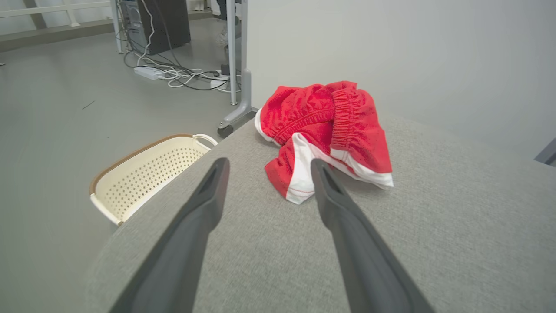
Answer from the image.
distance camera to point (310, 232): 20.5 cm
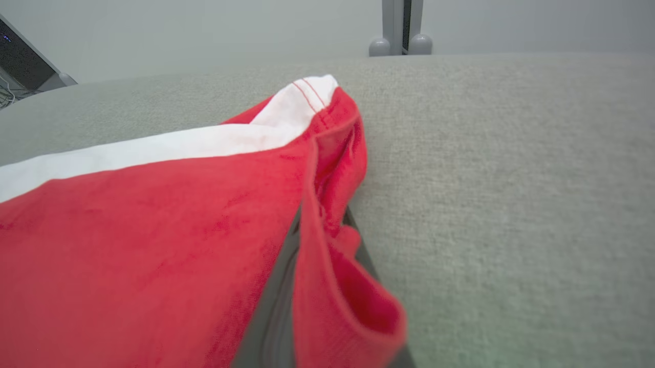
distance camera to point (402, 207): 11.0 cm
